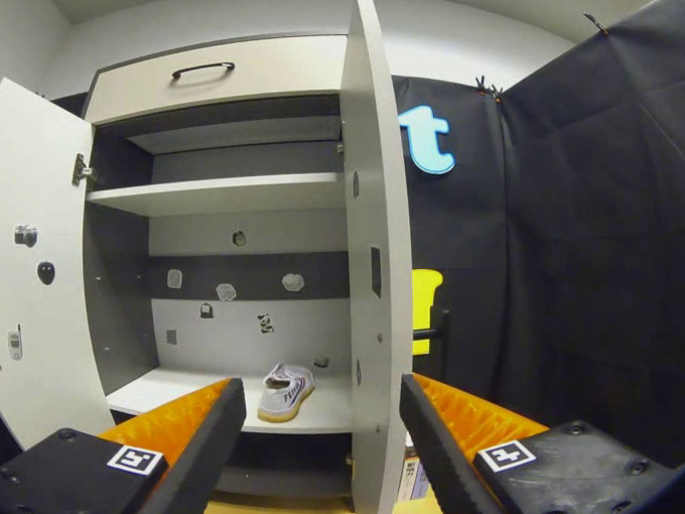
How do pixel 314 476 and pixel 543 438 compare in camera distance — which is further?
pixel 314 476

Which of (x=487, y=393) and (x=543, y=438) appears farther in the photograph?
(x=487, y=393)

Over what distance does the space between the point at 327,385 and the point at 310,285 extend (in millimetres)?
261

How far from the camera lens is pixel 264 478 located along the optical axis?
513 millimetres

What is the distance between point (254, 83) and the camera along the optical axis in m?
0.451

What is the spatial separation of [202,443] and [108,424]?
1.957 ft

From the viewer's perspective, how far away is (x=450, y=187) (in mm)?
1046

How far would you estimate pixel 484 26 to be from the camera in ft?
3.821

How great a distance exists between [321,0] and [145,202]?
4.683ft

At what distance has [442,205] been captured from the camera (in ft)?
3.425

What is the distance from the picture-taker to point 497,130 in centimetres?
107.7

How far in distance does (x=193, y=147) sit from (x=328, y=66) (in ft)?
1.354

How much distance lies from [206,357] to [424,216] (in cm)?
81.1

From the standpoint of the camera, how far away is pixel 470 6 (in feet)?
3.858

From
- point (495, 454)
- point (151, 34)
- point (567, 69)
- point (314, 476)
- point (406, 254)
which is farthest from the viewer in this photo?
point (151, 34)

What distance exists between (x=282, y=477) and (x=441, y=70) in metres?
1.605

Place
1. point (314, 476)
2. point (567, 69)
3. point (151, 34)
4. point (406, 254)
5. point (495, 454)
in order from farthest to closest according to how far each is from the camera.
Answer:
1. point (151, 34)
2. point (567, 69)
3. point (314, 476)
4. point (406, 254)
5. point (495, 454)

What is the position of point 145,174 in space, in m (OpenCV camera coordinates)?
(-0.482, -0.223, 0.662)

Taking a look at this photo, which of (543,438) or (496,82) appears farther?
(496,82)

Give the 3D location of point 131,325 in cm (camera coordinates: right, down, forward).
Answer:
(-46.4, 18.2, 59.5)

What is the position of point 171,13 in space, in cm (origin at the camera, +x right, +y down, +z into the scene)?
(-81.0, -133.4, 97.0)

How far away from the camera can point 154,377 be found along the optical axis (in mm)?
613

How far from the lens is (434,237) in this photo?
3.418ft
